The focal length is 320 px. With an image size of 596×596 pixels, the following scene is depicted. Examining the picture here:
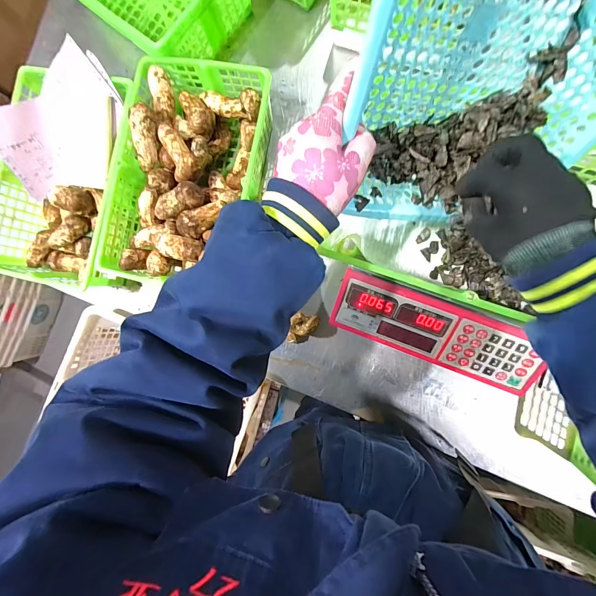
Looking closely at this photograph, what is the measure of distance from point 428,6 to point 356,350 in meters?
0.424

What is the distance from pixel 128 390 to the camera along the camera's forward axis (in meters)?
0.233

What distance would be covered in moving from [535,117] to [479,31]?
0.326ft

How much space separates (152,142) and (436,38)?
16.68 inches

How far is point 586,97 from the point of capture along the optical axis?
0.271m

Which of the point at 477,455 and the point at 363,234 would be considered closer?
the point at 363,234

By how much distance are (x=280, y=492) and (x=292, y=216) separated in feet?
0.640

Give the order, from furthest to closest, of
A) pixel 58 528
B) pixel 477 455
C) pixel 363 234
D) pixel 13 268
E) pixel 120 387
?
pixel 13 268 > pixel 477 455 > pixel 363 234 > pixel 120 387 > pixel 58 528

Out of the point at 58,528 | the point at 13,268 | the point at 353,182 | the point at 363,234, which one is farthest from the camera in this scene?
the point at 13,268

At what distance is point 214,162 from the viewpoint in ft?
1.884

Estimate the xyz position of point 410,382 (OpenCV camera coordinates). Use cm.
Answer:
(18.2, 13.7, 52.5)

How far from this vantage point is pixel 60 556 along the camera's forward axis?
0.504 ft

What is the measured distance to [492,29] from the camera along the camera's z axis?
26.5cm

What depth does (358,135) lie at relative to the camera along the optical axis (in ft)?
0.864

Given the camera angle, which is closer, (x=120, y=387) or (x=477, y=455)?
(x=120, y=387)

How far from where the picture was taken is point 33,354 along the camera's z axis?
147.6cm

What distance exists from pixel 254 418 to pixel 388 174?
54.5 centimetres

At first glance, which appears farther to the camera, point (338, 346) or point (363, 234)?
point (338, 346)

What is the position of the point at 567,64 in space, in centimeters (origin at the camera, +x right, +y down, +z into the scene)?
(22.9, -19.8, 27.6)

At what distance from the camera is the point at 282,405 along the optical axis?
4.151ft

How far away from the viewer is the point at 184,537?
17.7 cm

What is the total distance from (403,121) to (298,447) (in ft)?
1.256

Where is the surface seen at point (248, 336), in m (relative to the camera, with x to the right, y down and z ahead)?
(-0.038, 0.030, 0.251)
